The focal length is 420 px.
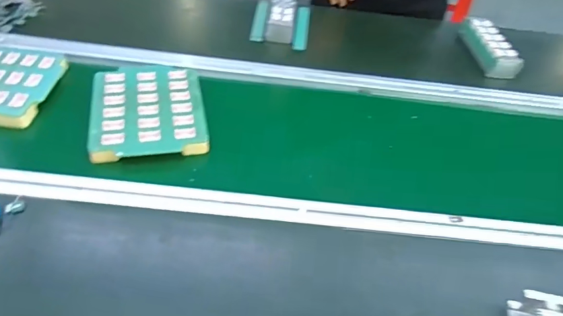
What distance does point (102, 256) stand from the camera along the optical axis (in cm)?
50.4

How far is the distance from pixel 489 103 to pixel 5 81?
0.931m

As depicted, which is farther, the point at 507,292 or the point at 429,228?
the point at 429,228

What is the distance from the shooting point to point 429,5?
44.01 inches

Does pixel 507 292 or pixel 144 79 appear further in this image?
pixel 144 79

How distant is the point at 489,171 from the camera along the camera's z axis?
42.16 inches

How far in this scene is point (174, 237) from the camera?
0.545 meters

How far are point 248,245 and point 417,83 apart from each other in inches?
22.39

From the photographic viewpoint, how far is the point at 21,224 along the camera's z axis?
52.3cm

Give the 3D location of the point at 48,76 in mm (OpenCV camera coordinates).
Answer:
(-412, -144, 714)

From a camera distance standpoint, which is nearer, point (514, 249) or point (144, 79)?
point (514, 249)

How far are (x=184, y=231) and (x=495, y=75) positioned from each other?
755 millimetres

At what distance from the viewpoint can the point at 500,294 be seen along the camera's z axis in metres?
0.540

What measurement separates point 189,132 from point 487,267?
46.5 cm

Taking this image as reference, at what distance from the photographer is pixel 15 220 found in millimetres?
528

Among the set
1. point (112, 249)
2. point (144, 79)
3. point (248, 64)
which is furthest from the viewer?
point (248, 64)

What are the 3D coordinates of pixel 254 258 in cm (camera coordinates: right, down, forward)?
(-3.5, 12.7, 53.2)

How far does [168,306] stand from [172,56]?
0.588 m

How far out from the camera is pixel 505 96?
929 millimetres

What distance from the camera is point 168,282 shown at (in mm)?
492

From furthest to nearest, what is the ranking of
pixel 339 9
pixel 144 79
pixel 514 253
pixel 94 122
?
pixel 339 9 → pixel 144 79 → pixel 94 122 → pixel 514 253

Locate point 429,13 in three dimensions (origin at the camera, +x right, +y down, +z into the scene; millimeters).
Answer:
(392, -387, 1131)

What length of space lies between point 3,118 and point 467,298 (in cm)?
73.0
